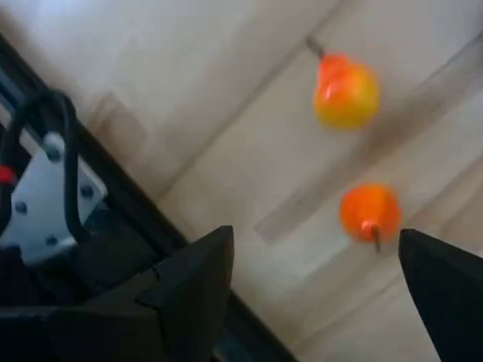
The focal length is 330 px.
The small orange ball, left or right of the fingertips, and how much? (in cm) Number only. Use signs: + is right.
2.9
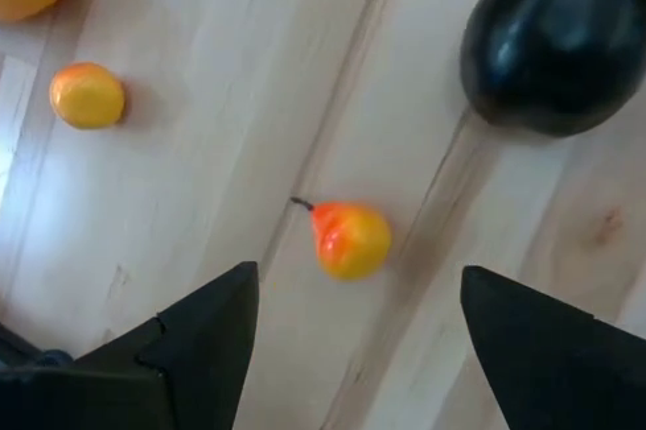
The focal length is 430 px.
The small orange ball, left or right of the fingertips, and how much? (in cm) Number only. Use signs: + is right.
-12.1
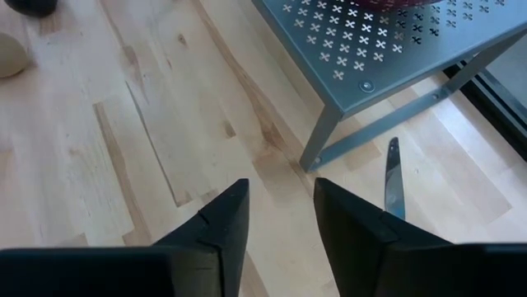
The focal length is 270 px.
The silver utensil at (x=393, y=178), left or right of the fingertips, and how much? (in cm) Number only. Positive means right.
12.8
